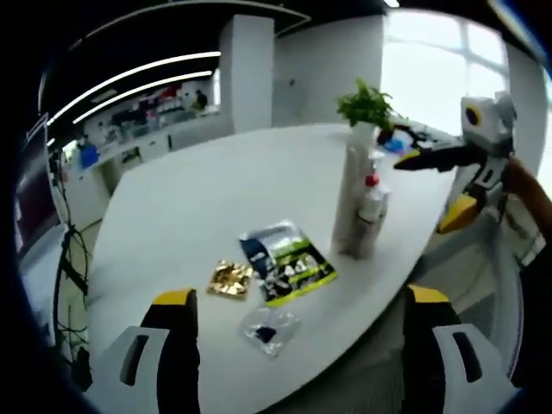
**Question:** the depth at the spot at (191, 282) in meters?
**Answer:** 0.247

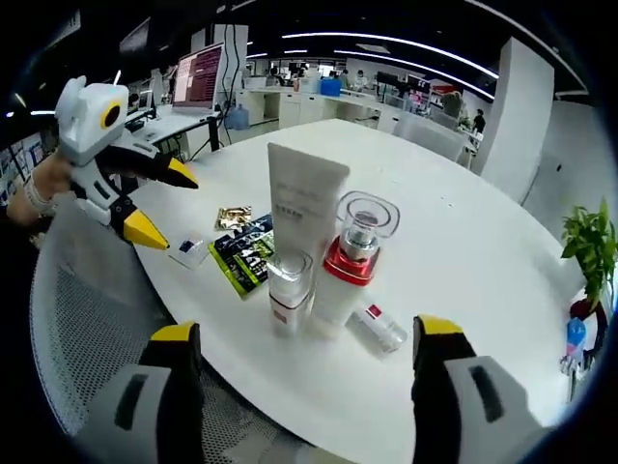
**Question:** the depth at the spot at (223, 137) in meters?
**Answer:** 2.738

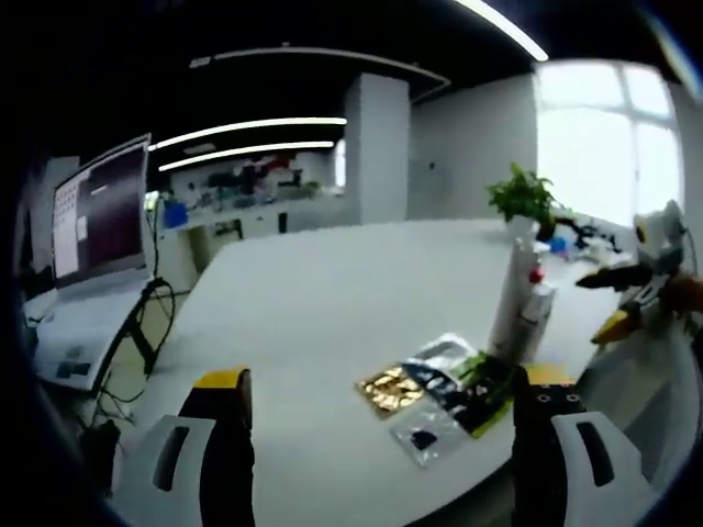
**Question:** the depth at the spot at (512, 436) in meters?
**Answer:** 0.173

